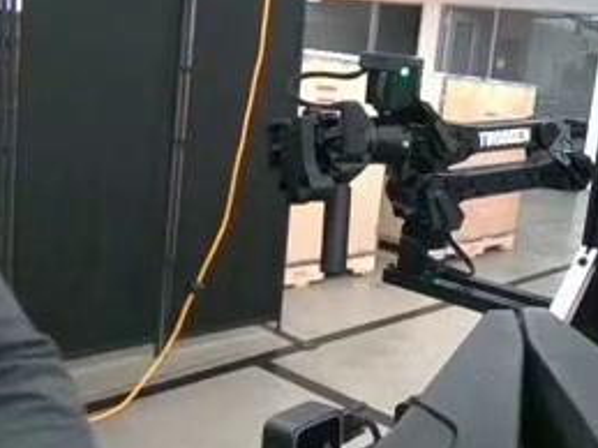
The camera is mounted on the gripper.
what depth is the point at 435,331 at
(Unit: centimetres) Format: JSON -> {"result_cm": 333.6}
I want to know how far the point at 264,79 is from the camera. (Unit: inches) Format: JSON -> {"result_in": 112.3}
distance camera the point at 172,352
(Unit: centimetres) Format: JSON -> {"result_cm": 289.2}
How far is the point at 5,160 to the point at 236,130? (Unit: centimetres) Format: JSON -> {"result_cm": 78.5}
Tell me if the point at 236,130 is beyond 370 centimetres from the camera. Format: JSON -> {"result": false}
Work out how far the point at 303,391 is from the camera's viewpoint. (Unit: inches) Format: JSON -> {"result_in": 104.2}
